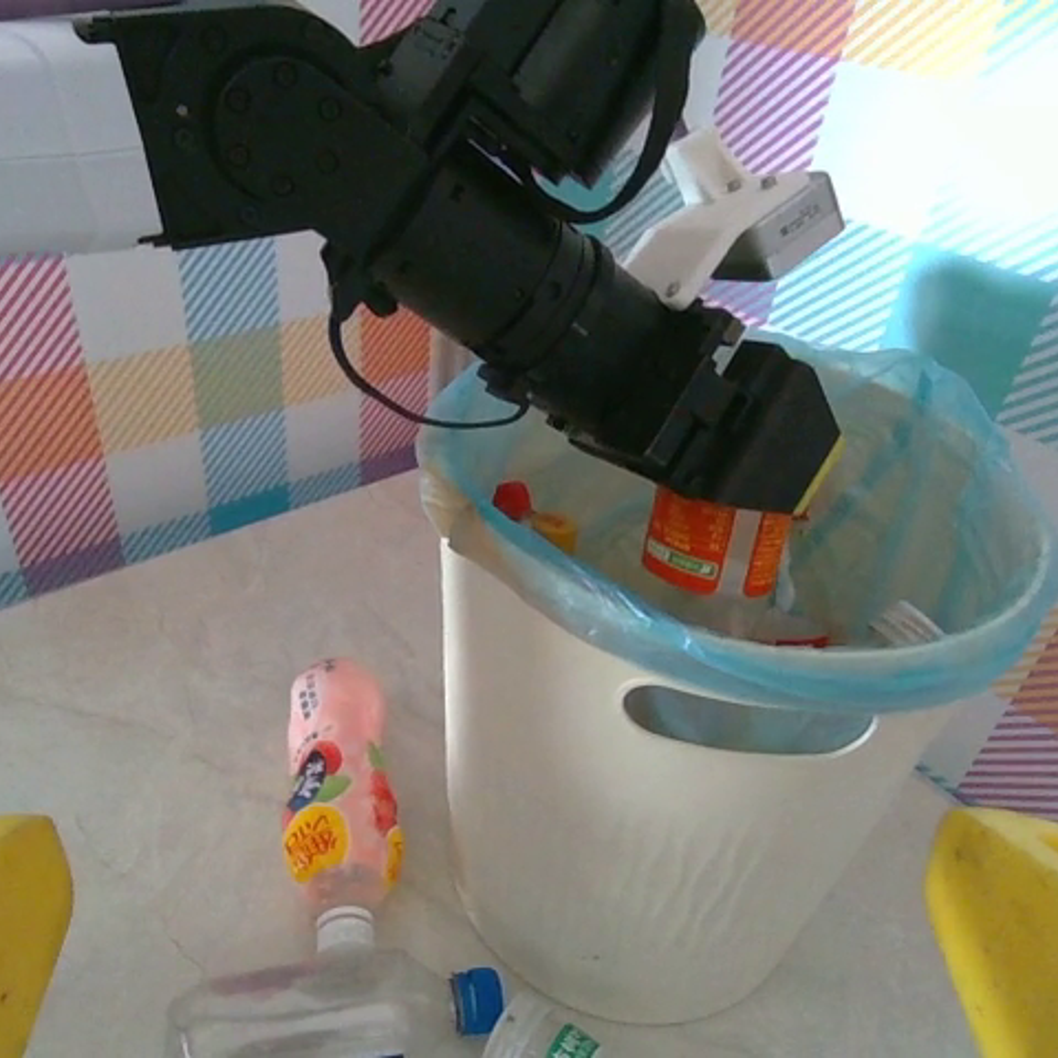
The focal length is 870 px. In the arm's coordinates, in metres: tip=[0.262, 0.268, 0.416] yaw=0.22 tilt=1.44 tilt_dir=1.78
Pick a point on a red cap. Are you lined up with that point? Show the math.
Red cap: at (521, 497)
Spot straight below the gripper: below the picture
Offset right in the picture ≈ 0.027 m
Offset up in the picture ≈ 0.287 m
Picture right, in the arm's axes = (cos(yaw), sin(yaw)) = (cos(0.22), sin(0.22)) = (0.976, 0.218)
Picture up, in the arm's axes = (-sin(yaw), cos(yaw)) = (-0.218, 0.976)
Move = offset right × picture right + offset up × picture up = 0.027 × (0.976, 0.218) + 0.287 × (-0.218, 0.976) = (-0.036, 0.286) m
New position = tip + move = (0.262, 0.268) + (-0.036, 0.286) = (0.226, 0.554) m
Distance to move = √((-0.036)² + 0.286²) = 0.288 m
Lined up (within 0.02 m)? 0.288 ≥ 0.02, so no
